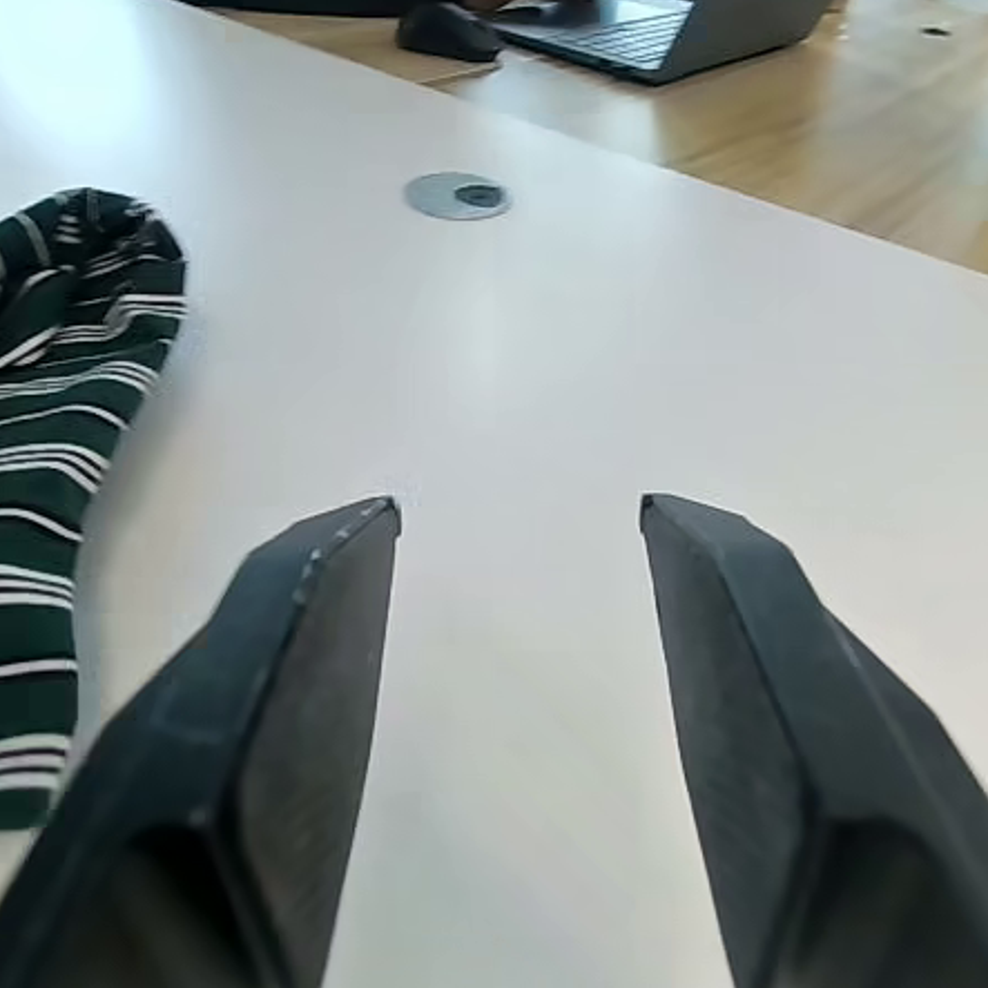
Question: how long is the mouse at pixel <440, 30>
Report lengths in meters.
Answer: Somewhere around 0.091 m.

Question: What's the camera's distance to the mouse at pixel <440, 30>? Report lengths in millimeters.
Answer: Around 580 mm.

